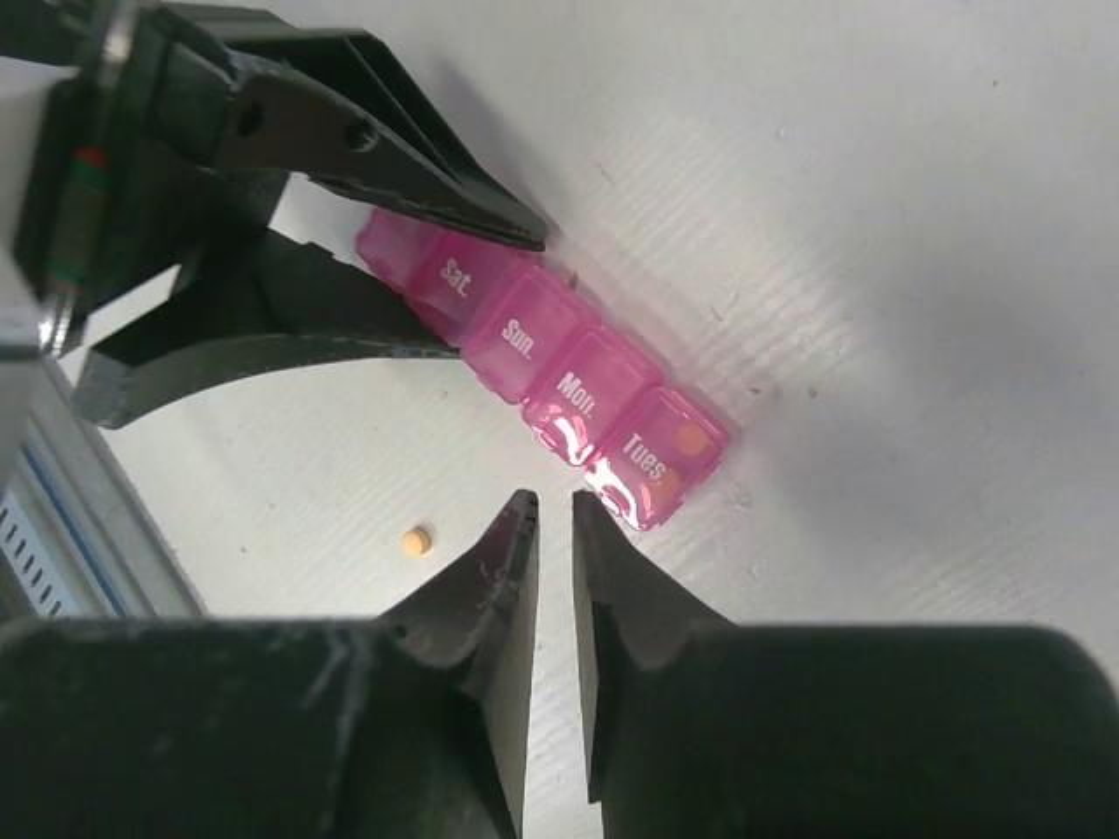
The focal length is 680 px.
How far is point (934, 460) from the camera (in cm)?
19.1
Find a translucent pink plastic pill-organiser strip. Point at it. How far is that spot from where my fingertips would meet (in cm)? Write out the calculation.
Where the fingertips would meet: pixel (555, 505), depth ~ 14.9 cm
Translucent pink plastic pill-organiser strip: pixel (597, 401), depth ~ 20.6 cm
Ahead = object depth - fingertip depth = 20.6 - 14.9 = 5.7 cm
Right of the fingertips ~ 1.2 cm
Down from the fingertips ~ -2.5 cm
Total distance = sqrt(ahead**2 + right**2 + down**2) = sqrt(5.7**2 + 1.2**2 + (-2.5)**2) = 6.3 cm
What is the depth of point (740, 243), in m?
0.206
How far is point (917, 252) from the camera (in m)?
0.187
